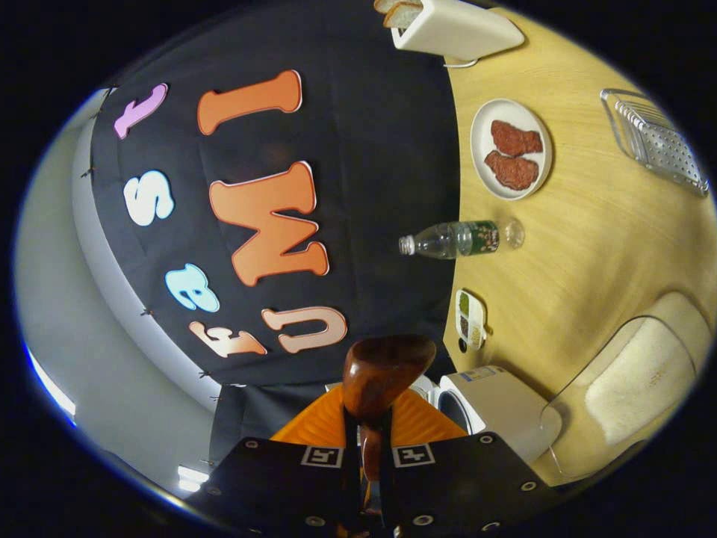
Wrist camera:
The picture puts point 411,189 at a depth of 61.8cm.
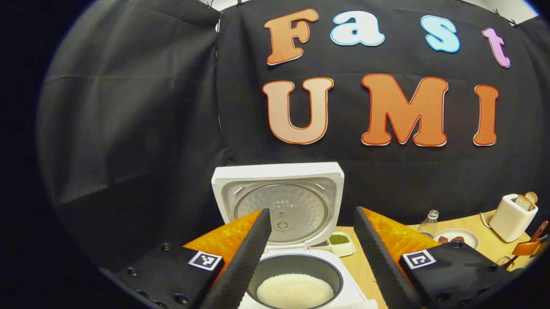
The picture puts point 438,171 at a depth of 47.9cm.
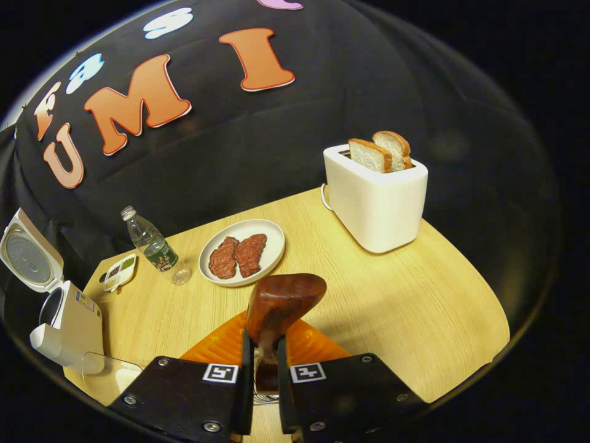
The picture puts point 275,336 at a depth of 9.0cm.
